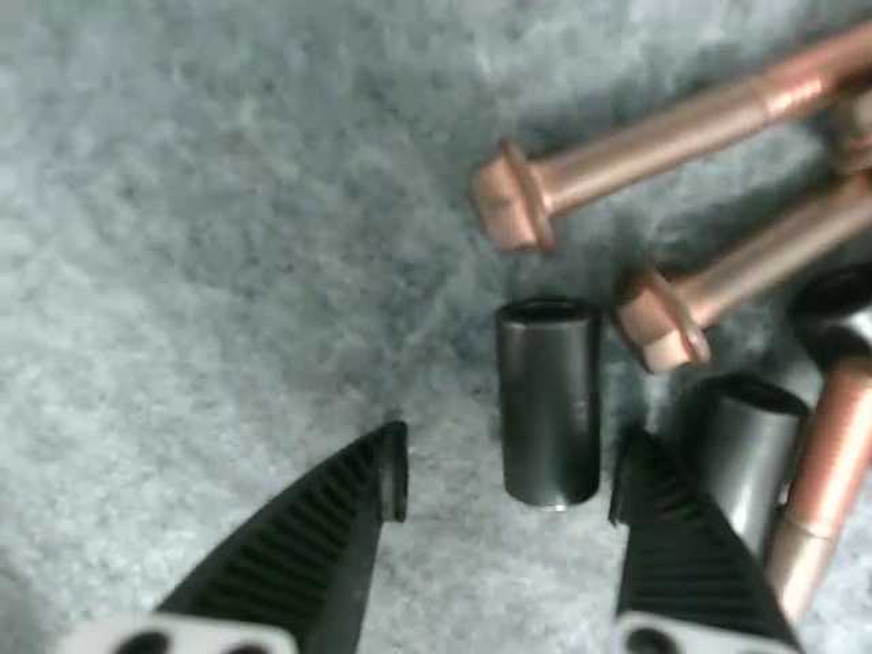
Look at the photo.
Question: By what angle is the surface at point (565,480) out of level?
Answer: Approximately 8°.

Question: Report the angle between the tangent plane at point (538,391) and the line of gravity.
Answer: Approximately 76°.

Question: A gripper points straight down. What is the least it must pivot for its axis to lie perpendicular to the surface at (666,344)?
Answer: Approximately 1°.

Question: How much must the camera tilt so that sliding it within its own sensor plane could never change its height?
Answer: Approximately 18°.

